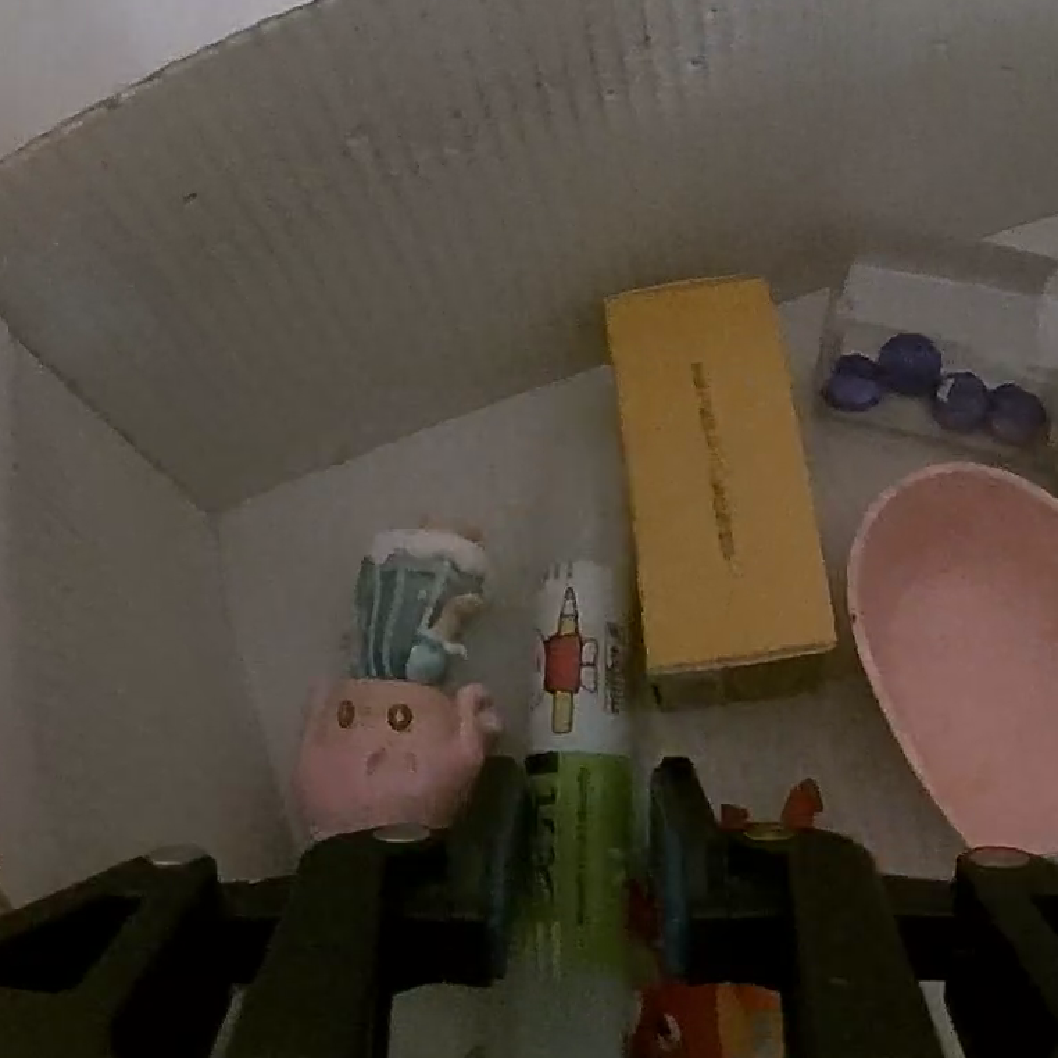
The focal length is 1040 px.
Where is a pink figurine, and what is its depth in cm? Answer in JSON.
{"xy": [397, 694], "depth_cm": 16.9}
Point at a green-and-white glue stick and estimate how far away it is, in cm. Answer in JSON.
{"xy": [578, 722], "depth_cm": 17.2}
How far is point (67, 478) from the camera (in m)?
0.146
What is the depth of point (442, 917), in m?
0.095
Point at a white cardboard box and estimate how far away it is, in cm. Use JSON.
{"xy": [599, 167], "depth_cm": 16.2}
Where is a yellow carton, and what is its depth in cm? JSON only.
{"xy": [717, 472], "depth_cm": 17.0}
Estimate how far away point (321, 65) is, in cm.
12.6
